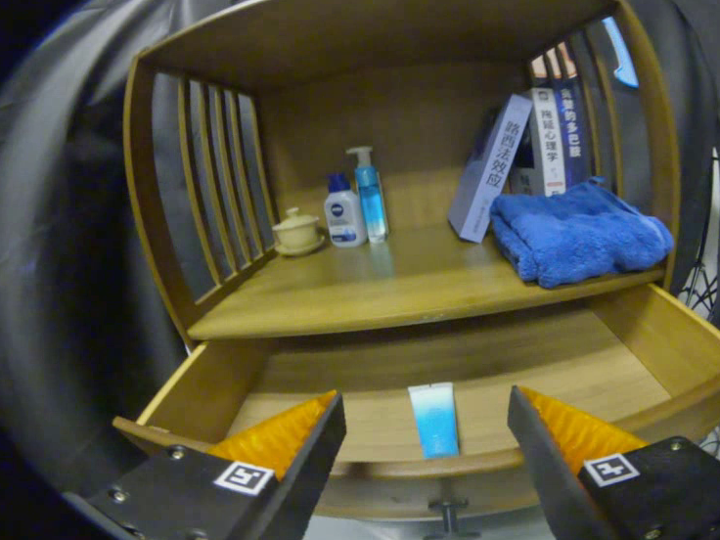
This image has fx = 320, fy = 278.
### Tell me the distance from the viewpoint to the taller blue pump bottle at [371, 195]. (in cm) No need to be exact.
52 cm

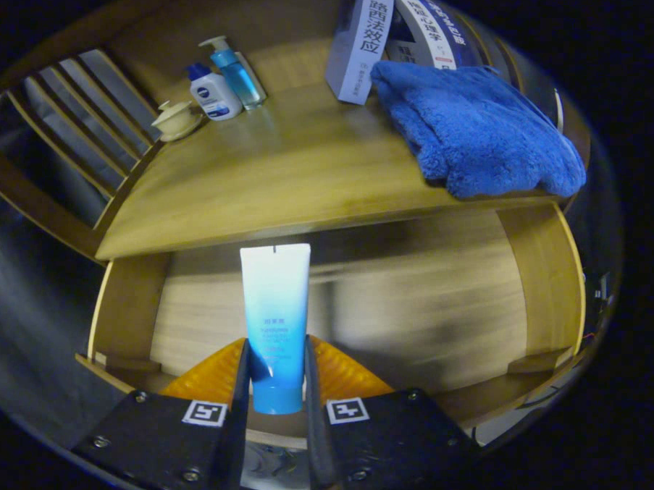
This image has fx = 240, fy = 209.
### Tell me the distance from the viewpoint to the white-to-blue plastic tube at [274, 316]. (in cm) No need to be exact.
12 cm

